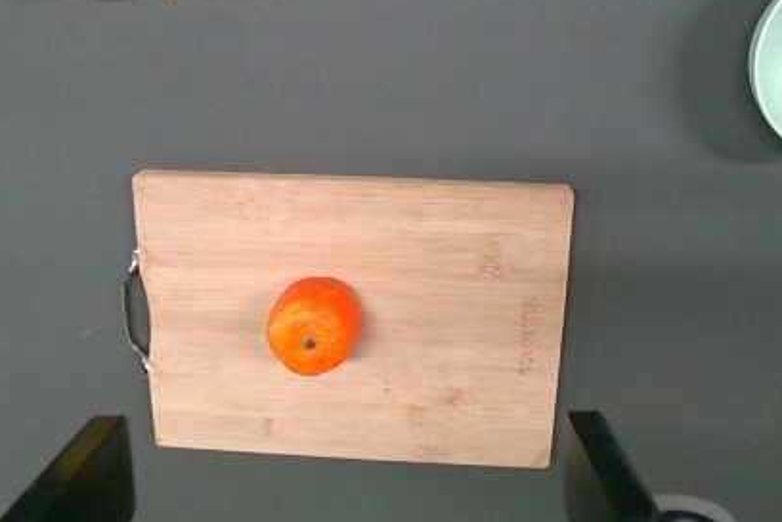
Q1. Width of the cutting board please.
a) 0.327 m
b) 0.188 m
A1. a

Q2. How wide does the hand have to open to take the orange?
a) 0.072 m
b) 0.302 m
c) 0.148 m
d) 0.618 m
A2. a

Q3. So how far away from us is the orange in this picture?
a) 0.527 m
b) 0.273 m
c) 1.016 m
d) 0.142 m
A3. a

